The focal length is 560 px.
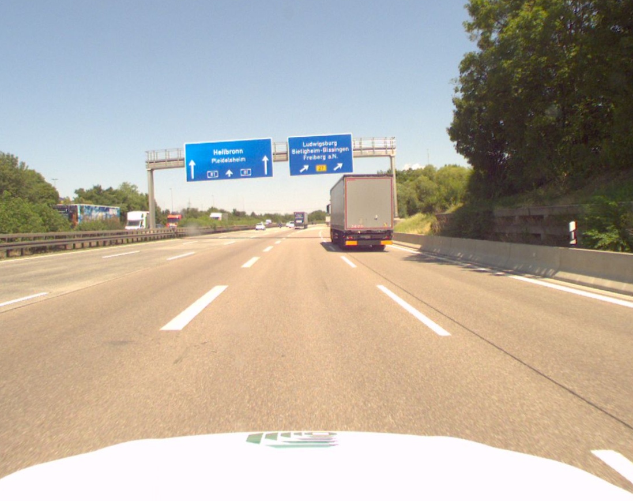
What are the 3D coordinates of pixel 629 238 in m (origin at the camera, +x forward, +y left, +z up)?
(13.82, -7.38, 0.31)

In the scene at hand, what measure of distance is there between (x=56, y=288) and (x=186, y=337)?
25.4 ft

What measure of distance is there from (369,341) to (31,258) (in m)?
24.1

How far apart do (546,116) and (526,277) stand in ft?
25.6

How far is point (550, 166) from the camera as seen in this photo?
21.4m

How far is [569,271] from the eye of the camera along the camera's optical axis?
14.5 meters

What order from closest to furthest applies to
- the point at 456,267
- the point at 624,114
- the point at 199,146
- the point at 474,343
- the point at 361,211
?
the point at 474,343 → the point at 624,114 → the point at 456,267 → the point at 361,211 → the point at 199,146

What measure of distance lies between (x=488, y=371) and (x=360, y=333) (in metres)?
2.32

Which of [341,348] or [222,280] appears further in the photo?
[222,280]

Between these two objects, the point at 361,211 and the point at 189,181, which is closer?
the point at 361,211

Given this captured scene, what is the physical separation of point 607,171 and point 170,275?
1431cm

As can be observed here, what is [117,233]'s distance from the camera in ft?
139

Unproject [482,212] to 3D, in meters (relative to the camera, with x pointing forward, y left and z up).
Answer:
(23.89, -6.86, 1.63)

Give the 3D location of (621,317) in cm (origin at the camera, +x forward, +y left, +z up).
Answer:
(905, -468, -100)

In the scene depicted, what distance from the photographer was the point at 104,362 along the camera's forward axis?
6181mm

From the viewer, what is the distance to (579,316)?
9254mm

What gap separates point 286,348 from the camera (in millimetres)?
6949

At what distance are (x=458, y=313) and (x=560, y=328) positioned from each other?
5.54 ft

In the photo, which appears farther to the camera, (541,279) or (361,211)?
(361,211)

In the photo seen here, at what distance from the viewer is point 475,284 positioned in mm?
14058

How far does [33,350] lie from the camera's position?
271 inches

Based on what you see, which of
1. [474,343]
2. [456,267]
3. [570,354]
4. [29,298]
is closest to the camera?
[570,354]

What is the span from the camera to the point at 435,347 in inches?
274
